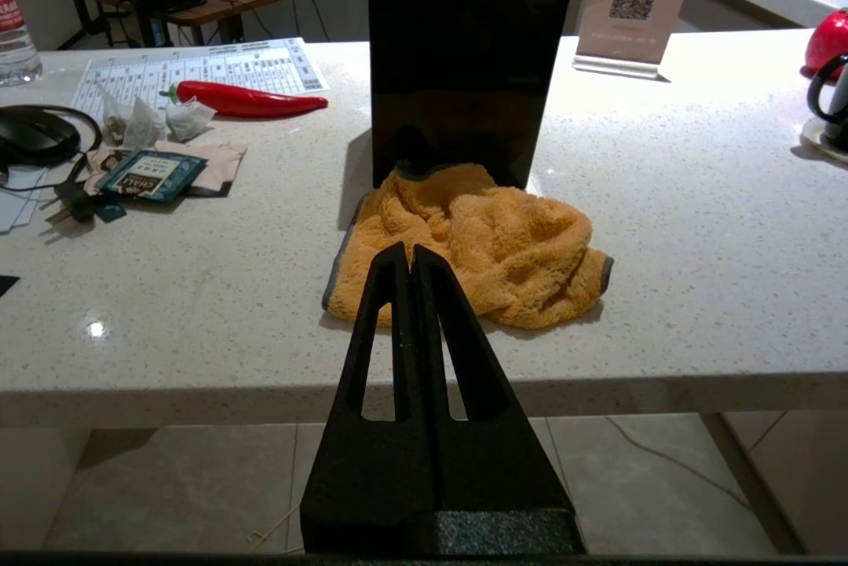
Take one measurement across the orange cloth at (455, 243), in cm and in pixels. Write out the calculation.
True size ≈ 17.2 cm
Opposite edges: (348, 239), (598, 250)
Apparent size = √((598 - 348)² + (250 - 239)²) = 250 px
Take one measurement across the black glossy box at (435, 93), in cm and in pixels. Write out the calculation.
True size ≈ 13.2 cm
Opposite edges: (372, 93), (546, 93)
Apparent size = 546 - 372 = 174 px
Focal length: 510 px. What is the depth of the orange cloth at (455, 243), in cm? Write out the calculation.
Distance = focal length × true size / apparent size = 510 × 17.2 / 250 = 35.1 cm
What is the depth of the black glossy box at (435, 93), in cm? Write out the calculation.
Distance = focal length × true size / apparent size = 510 × 13.2 / 174 = 38.7 cm
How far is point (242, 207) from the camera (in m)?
0.426
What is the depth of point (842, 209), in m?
0.409
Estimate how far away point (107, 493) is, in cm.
108.9
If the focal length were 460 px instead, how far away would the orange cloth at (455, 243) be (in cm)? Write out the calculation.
Distance = focal length × true size / apparent size = 460 × 17.2 / 250 = 31.6 cm
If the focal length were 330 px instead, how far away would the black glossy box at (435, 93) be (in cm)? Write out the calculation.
Distance = focal length × true size / apparent size = 330 × 13.2 / 174 = 25.0 cm
